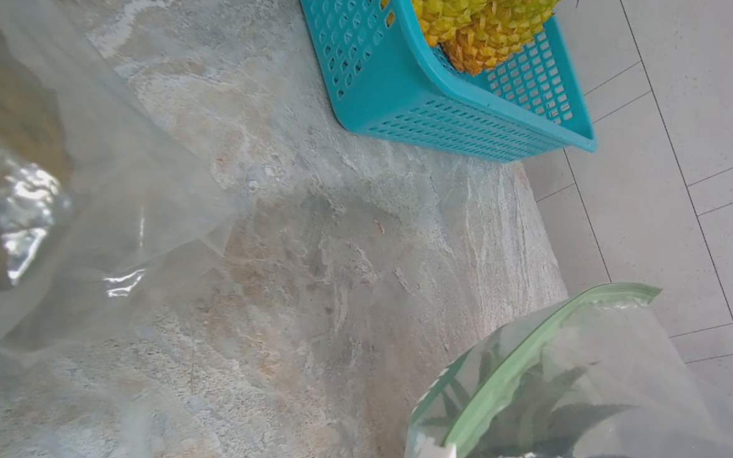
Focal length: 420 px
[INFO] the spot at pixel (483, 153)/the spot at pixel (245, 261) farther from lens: The spot at pixel (483, 153).
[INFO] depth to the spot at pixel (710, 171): 47.3 centimeters.
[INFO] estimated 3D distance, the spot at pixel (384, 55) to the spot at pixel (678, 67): 43.1 centimeters.
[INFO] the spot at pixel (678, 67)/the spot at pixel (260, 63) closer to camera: The spot at pixel (260, 63).
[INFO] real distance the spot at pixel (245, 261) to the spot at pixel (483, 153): 29.2 centimeters.
